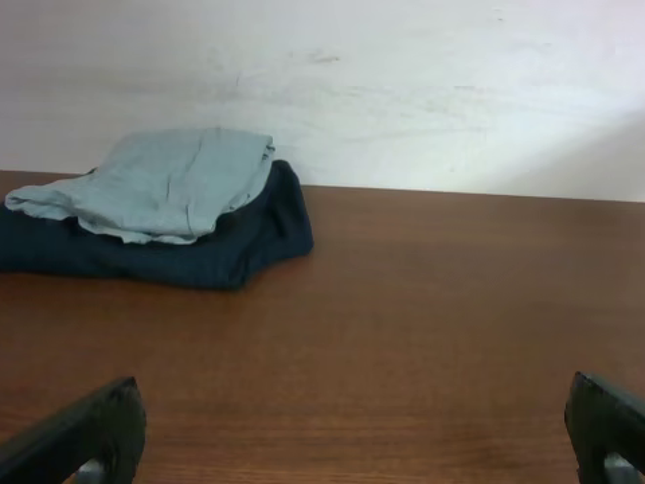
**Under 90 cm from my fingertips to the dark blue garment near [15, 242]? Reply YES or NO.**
YES

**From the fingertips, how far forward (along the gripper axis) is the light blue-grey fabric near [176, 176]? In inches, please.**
The fingertips would come level with the light blue-grey fabric near [176, 176] after a forward move of 13.7 in.

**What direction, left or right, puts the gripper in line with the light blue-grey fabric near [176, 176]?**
The light blue-grey fabric near [176, 176] lies to the gripper's left.

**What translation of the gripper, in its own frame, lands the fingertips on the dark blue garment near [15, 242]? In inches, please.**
Using the gripper's own axes, the move from the fingertips to the dark blue garment near [15, 242] is 12.4 in to the left, 4.0 in down and 11.2 in forward.

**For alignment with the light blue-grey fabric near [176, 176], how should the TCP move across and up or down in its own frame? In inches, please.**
To line the gripper up with the light blue-grey fabric near [176, 176] in its own frame, it should move 7.1 in to the left and 2.4 in down.

